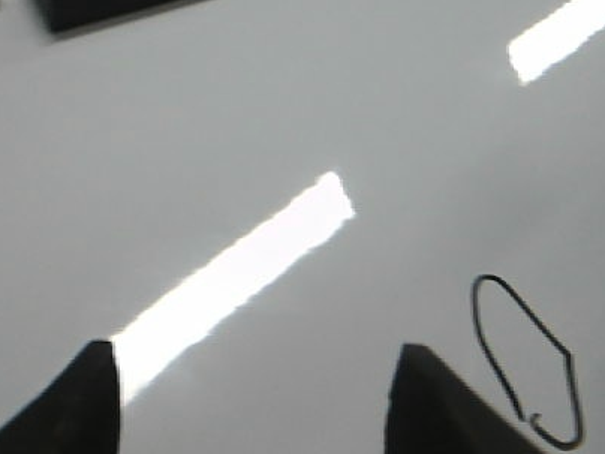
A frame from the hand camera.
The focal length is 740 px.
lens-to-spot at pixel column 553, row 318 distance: 0.37 m.
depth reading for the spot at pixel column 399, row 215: 0.39 m.
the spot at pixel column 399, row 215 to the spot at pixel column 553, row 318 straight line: 0.09 m.
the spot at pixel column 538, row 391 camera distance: 0.34 m.
